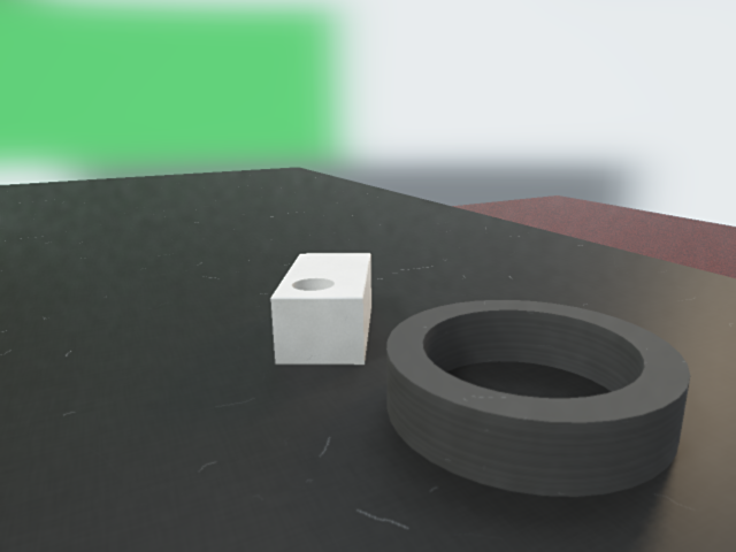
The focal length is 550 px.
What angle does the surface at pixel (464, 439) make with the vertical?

~0°.

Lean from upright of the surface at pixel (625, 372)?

~0°.

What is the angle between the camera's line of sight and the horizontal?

~17°.

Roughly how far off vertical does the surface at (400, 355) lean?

~90°.

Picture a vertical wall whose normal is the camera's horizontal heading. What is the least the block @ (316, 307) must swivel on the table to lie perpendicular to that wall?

~3°.

